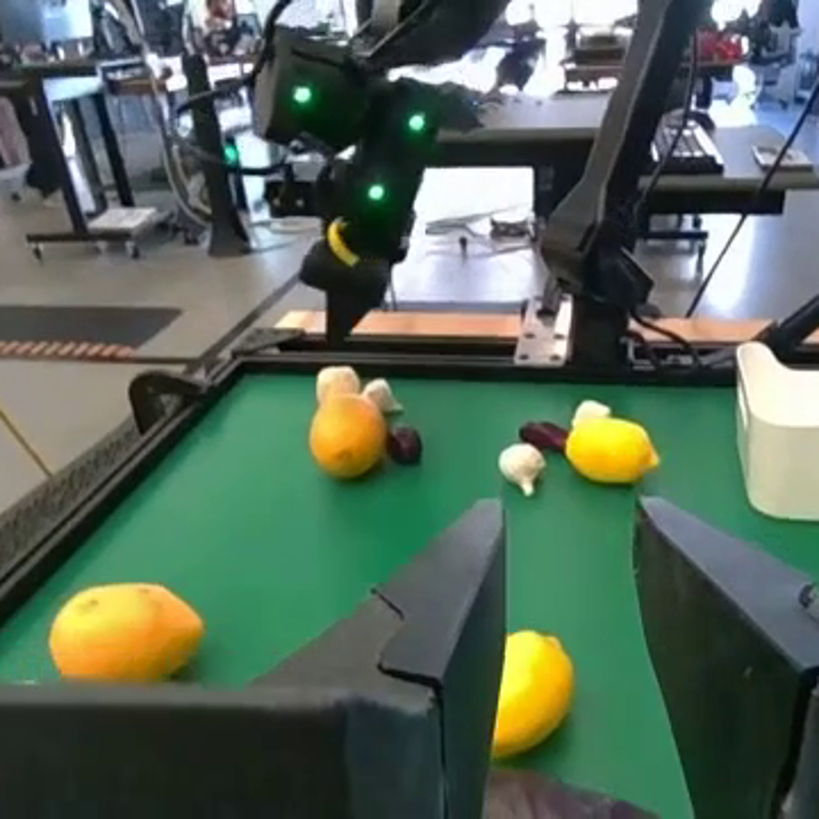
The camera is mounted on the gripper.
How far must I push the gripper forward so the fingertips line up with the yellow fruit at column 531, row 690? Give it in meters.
~0.190m
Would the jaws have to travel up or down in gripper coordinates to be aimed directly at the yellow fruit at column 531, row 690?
down
